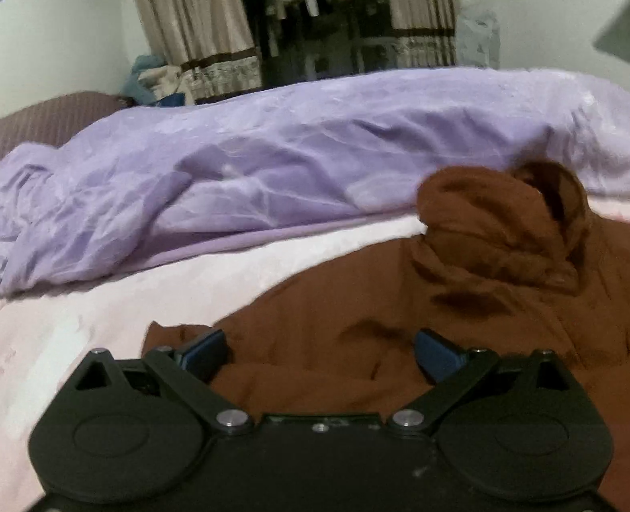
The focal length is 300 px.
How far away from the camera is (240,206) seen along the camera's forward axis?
255 mm

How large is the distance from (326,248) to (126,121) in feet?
4.276

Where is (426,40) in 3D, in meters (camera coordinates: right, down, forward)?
(0.802, -1.572, 1.663)

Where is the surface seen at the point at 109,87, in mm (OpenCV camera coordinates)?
(-1548, -1271, 1598)

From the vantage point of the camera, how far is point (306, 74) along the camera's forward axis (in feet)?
8.779

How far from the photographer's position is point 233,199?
25.7cm

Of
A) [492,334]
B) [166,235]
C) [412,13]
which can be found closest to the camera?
[492,334]

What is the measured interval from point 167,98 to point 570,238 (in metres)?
2.234

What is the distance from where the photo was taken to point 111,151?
0.471 meters

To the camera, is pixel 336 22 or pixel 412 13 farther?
pixel 336 22

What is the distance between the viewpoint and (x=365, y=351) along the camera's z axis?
129 millimetres

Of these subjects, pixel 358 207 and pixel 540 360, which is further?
pixel 358 207

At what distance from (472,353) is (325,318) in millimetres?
73

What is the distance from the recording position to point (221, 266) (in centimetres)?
24.0

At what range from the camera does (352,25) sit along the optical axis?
228.9 centimetres

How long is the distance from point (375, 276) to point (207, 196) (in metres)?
0.180

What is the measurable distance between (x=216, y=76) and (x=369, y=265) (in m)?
2.119

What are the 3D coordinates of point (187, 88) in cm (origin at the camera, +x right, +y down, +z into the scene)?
(-89.3, -117.0, 172.7)

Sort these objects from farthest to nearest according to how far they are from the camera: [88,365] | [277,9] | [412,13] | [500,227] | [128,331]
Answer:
[277,9] > [412,13] > [128,331] > [500,227] > [88,365]

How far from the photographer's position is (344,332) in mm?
135

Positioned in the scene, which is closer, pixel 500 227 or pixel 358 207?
pixel 500 227

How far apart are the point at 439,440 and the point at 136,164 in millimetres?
503

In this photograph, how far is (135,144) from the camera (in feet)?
1.491
